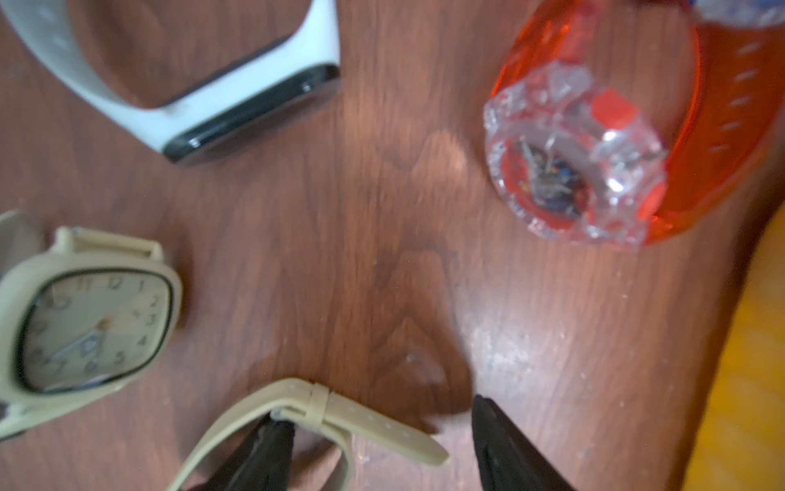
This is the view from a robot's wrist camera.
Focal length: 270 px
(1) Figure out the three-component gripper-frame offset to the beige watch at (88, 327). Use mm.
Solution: 70 to the left, 44 up and 13 back
